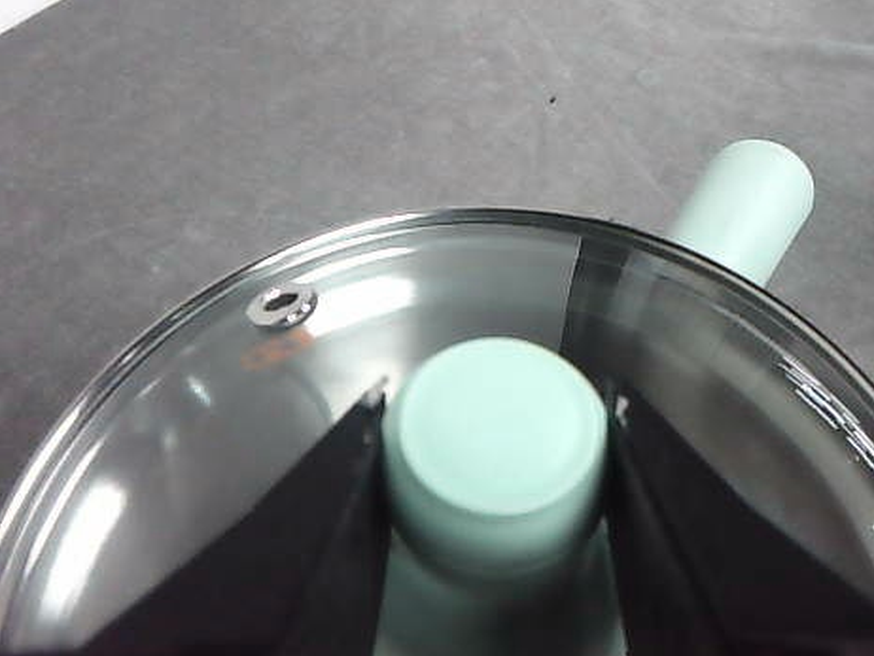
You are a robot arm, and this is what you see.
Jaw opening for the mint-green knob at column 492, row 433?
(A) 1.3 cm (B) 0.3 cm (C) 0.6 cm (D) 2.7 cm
D
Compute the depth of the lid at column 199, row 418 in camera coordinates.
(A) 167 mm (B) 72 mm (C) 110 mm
A
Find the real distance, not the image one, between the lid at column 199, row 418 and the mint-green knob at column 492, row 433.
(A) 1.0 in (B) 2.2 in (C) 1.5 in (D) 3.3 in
D
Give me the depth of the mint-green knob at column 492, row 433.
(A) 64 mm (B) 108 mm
B
